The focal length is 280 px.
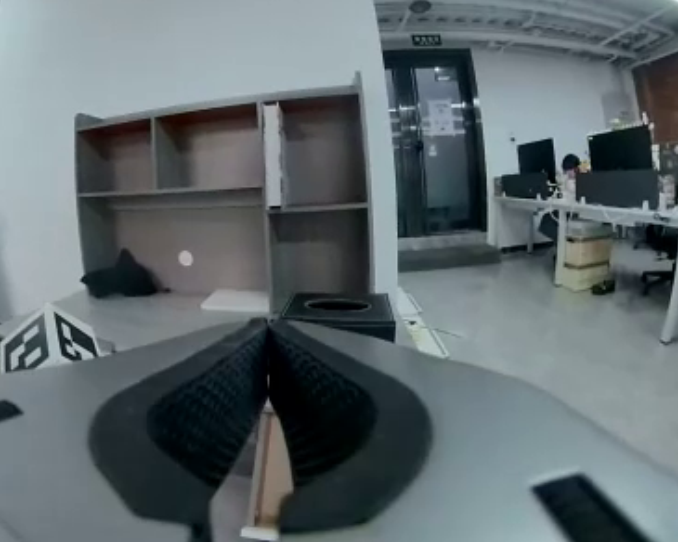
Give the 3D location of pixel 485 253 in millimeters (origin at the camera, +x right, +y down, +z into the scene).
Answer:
(1826, -146, 3500)

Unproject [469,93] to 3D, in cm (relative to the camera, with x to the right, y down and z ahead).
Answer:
(182.1, -215.1, 314.0)

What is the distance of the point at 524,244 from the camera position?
3747 millimetres

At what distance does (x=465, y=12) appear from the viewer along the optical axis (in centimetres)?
230.9

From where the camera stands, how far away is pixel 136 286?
29.84 inches

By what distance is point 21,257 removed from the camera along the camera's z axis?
0.755 m

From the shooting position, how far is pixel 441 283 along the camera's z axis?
122.22 inches

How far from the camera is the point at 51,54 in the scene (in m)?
0.504

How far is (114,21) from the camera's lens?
0.509 meters

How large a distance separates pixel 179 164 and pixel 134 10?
0.625 meters

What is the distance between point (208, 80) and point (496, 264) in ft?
12.298

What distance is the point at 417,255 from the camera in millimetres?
3482

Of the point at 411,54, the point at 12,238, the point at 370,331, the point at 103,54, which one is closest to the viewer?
the point at 370,331

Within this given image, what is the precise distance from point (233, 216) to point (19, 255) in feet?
3.461

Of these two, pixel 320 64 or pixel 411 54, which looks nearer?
pixel 320 64

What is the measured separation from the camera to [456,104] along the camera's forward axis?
3179 millimetres

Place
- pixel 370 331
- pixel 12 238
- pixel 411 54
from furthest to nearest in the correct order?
pixel 411 54, pixel 12 238, pixel 370 331

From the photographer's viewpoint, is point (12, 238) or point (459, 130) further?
point (459, 130)

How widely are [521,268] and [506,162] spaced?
1.352m

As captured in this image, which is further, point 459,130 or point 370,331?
point 459,130

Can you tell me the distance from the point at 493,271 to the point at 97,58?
3.846 m

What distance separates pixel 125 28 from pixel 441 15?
3416 millimetres

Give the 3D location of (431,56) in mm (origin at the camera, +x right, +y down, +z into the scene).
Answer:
(1359, -2624, 2951)
